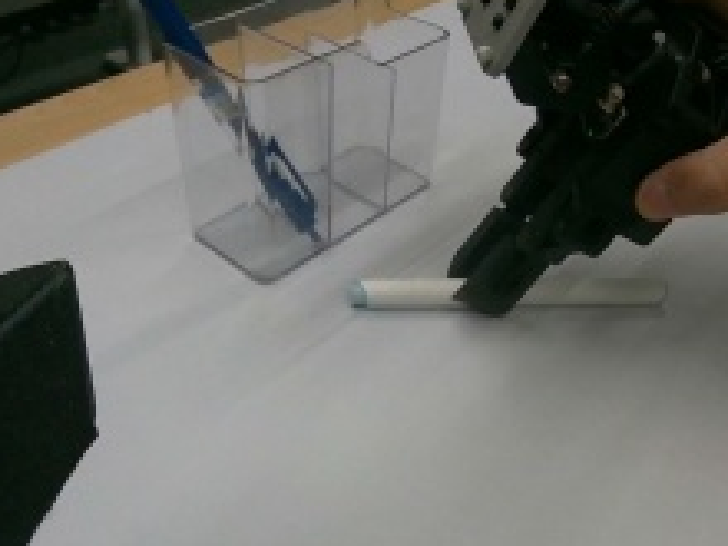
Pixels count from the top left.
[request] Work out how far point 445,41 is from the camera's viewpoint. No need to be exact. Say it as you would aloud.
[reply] Thirty-five centimetres
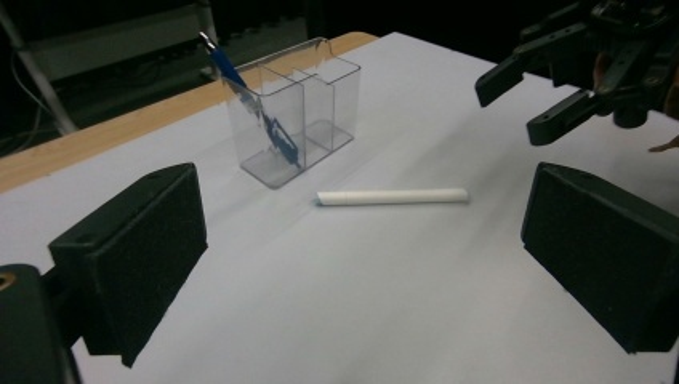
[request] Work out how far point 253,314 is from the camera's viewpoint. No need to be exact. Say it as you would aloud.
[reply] Twenty-five centimetres
